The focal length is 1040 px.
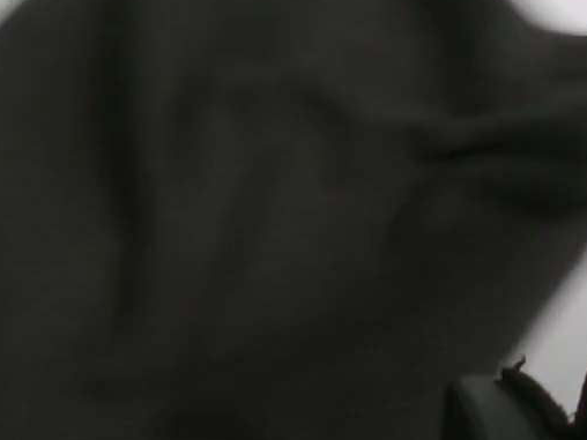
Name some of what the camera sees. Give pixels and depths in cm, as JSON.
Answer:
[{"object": "shirt", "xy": [173, 224], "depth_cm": 40.9}]

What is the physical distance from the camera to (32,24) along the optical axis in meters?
0.420

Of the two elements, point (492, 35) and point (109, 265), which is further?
point (492, 35)

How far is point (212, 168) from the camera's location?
43.4cm

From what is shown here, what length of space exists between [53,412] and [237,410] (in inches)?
2.97

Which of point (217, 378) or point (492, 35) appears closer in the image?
point (217, 378)

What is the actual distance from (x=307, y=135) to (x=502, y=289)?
0.343ft

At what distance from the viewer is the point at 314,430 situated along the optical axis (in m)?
0.399

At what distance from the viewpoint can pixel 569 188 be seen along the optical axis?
46.9 centimetres

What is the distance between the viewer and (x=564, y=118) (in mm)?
465

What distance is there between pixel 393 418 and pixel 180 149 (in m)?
0.136

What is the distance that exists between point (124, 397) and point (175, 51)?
160mm

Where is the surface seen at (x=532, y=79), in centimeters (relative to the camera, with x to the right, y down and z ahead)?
(10.5, -6.3, 47.9)

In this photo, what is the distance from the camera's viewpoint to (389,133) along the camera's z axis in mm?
467

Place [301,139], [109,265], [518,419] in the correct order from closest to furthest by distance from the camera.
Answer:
1. [518,419]
2. [109,265]
3. [301,139]

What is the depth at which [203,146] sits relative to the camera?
436 mm

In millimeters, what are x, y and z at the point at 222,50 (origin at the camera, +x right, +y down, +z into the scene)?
(-31, -75, 457)

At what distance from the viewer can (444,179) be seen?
46.7 centimetres
